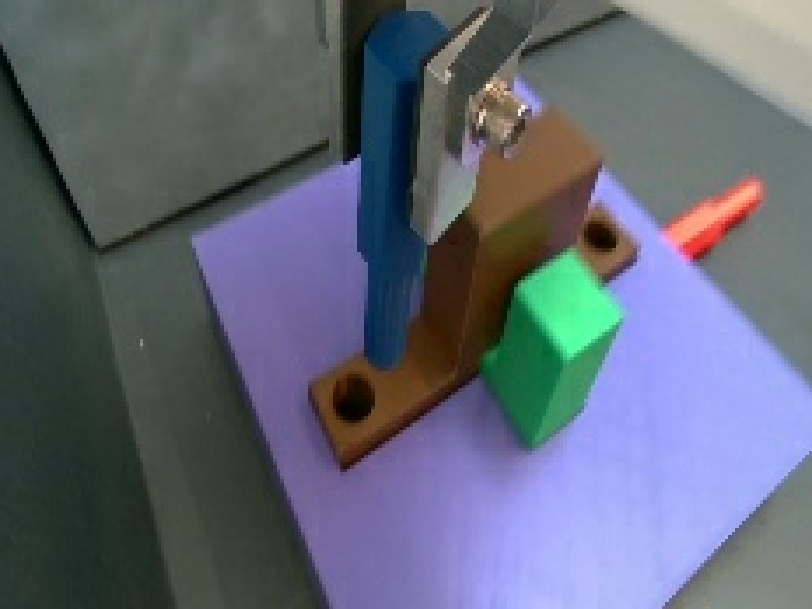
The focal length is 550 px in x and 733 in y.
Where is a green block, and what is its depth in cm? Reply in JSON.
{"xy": [561, 323], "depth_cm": 20.5}
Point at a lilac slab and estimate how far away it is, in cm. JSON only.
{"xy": [467, 572], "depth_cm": 21.3}
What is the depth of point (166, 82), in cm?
36.8
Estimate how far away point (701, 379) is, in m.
0.256
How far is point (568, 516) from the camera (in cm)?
22.4
